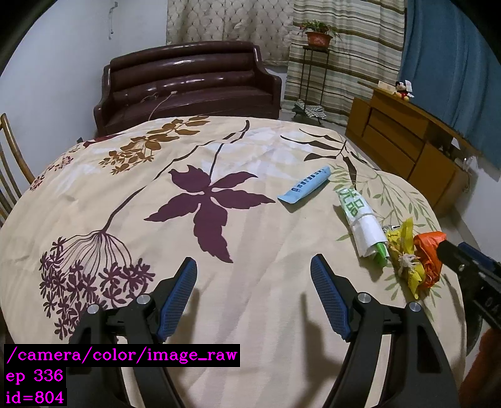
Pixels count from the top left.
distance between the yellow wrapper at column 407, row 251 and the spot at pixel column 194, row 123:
0.451 meters
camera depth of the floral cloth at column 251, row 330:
0.113 meters
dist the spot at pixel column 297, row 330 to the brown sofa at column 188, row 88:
2.247 meters
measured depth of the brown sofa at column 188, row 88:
1.695 meters
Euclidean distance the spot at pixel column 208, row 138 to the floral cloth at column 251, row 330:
0.308 meters
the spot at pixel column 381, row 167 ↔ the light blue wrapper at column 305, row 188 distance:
1.697 meters
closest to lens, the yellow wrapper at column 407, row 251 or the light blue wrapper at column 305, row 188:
The yellow wrapper
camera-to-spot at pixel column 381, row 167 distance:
1.435 meters
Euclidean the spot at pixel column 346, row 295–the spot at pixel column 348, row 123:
2.215 meters
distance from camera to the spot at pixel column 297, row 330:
0.112 meters
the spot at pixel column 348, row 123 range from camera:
1.773 meters
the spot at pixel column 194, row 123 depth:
0.396 meters
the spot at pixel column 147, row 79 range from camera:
1.501 meters
